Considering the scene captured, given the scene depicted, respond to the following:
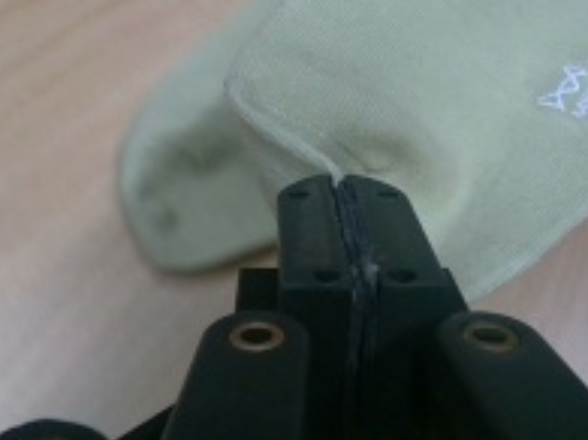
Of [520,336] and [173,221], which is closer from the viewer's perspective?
[520,336]

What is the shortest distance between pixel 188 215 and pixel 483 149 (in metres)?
0.107

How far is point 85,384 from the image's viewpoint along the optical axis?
18.3 centimetres

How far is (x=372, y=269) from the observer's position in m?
0.081

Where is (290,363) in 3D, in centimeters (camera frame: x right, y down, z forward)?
(0.0, 1.5, 6.8)

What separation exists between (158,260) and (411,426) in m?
0.132

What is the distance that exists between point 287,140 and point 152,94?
0.395 ft

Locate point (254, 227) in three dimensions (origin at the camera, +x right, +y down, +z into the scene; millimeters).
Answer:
(-12, 2, 206)

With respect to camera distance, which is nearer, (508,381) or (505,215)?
(508,381)

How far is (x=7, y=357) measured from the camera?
7.25 inches

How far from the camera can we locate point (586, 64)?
0.135 meters

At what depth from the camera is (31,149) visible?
0.212 m

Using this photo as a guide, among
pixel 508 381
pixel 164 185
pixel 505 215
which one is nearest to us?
pixel 508 381

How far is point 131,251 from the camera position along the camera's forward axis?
0.656ft

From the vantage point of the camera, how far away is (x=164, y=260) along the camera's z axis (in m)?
0.199

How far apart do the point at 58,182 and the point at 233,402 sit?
0.164m

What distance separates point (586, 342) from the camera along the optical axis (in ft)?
0.650

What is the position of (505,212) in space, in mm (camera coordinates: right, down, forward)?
(38, -1, 119)

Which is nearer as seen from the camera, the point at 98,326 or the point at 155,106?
the point at 98,326

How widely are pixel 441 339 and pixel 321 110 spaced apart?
0.060 m

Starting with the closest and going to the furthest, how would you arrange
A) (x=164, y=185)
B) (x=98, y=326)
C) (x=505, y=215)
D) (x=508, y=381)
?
(x=508, y=381), (x=505, y=215), (x=98, y=326), (x=164, y=185)

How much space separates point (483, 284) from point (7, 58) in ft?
0.614

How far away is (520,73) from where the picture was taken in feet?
0.437
